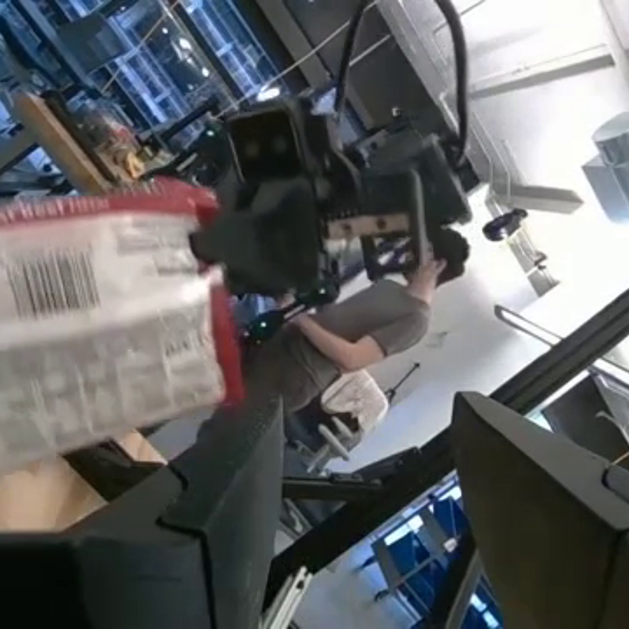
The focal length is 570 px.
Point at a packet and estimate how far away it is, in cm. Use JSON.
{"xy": [35, 306], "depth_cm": 21.9}
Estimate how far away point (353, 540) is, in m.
0.660
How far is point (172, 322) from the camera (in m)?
0.251
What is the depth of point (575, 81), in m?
3.577
